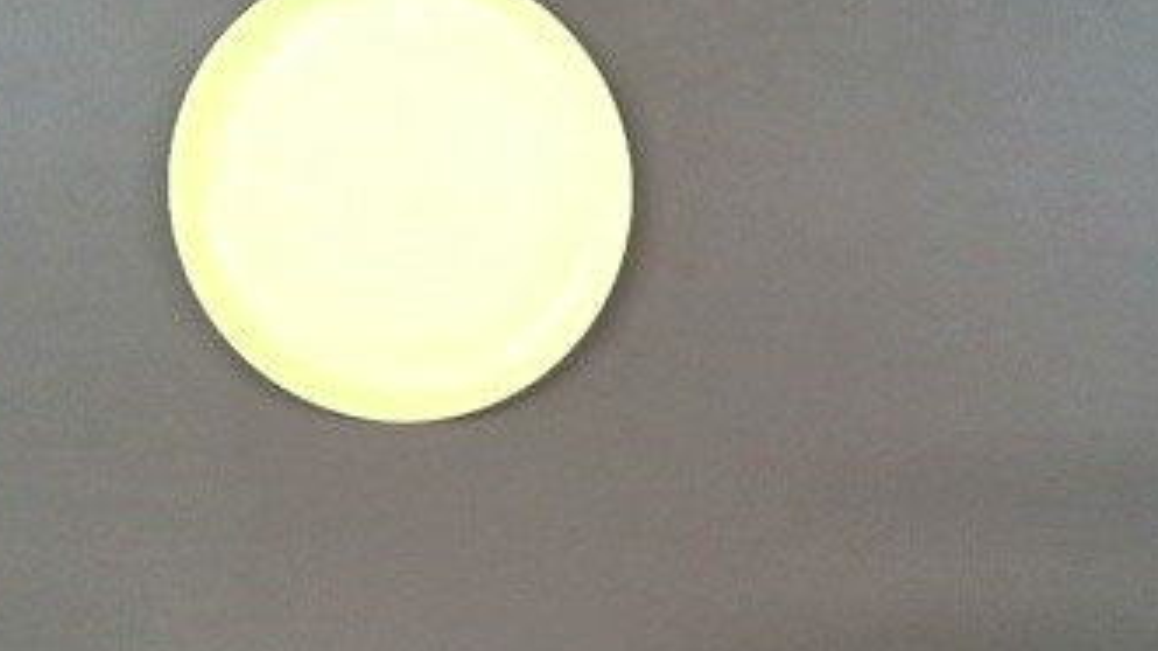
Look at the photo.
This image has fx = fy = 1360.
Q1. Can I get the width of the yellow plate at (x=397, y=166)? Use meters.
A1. 0.185 m.

